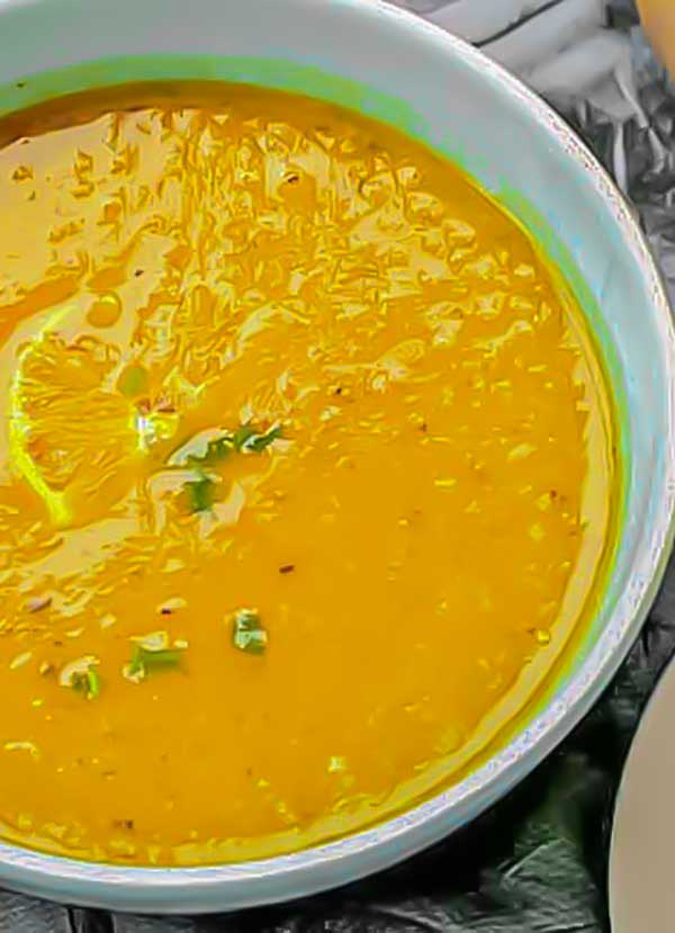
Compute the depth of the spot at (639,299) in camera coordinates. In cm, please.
The camera is 49 centimetres from the spot at (639,299).
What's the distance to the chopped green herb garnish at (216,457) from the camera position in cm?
Roughly 49 centimetres from the viewpoint.
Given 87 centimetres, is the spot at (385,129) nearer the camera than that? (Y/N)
Y
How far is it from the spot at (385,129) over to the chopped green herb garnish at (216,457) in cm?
I get 8 centimetres.
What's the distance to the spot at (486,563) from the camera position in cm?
The depth is 48 centimetres.
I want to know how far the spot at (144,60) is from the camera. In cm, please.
53 centimetres or so.
